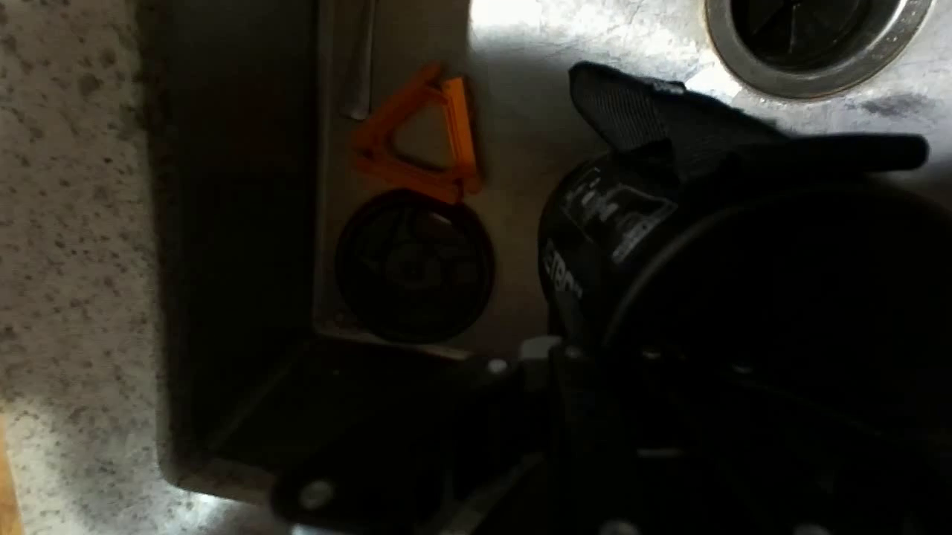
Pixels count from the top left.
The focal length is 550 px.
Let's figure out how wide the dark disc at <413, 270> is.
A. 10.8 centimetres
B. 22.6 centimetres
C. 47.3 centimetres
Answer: A.
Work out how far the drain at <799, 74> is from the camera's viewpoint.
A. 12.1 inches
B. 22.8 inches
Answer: A.
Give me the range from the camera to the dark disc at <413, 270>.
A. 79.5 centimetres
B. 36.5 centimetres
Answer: B.
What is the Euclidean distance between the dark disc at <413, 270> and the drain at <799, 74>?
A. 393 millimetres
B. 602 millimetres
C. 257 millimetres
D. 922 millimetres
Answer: C.
